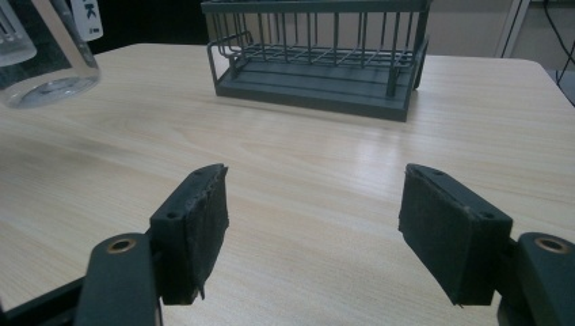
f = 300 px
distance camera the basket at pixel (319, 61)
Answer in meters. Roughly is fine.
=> 0.35 meters, roughly.
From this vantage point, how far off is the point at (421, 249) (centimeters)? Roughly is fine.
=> Around 9 centimeters.
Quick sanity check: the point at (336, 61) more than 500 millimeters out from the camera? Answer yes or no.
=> no
